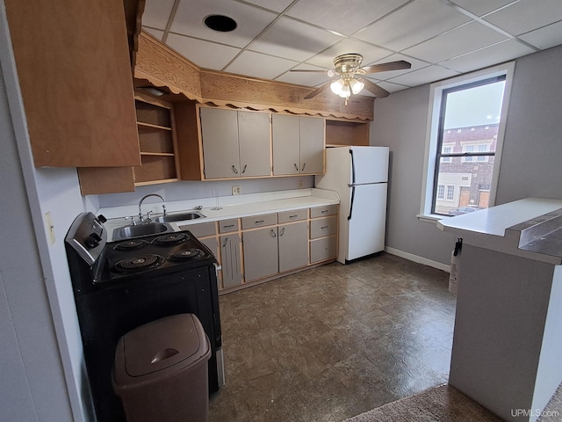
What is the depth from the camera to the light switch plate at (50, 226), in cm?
92.6
